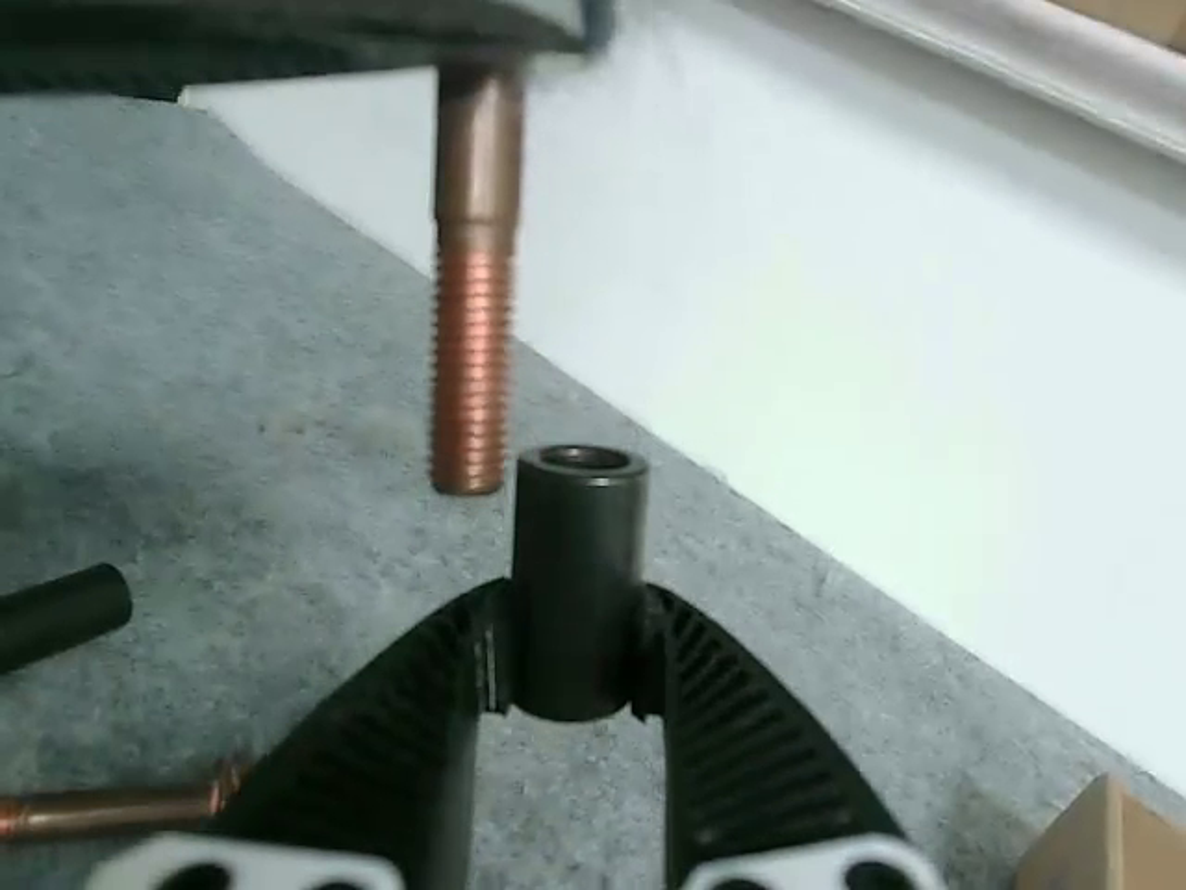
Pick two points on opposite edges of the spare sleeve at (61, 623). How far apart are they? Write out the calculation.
Physical span ≈ 1.8 cm
Edges: (45, 583), (71, 648)
Span in the image = √((71 − 45)² + (648 − 583)²) = 70 px
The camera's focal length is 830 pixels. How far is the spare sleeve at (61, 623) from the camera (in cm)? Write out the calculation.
Distance from the camera = focal length × physical span ÷ span in the image = 830 × 1.8 ÷ 70 = 21.3 cm
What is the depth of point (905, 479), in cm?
42.5
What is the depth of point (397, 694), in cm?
9.7
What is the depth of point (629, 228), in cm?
47.5
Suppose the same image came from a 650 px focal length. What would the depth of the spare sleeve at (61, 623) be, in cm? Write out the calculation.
Distance from the camera = focal length × physical span ÷ span in the image = 650 × 1.8 ÷ 70 = 16.7 cm
